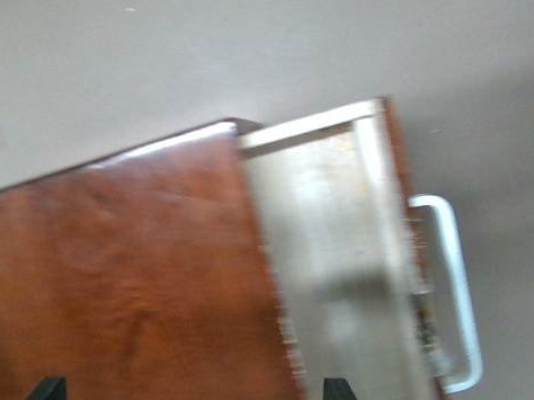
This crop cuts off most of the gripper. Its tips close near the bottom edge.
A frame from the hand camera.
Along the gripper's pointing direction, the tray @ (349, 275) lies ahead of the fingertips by 21.4 cm.
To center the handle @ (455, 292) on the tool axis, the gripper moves 26.8 cm to the right and 4.2 cm down.
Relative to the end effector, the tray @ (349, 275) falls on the right.
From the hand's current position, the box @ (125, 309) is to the left.
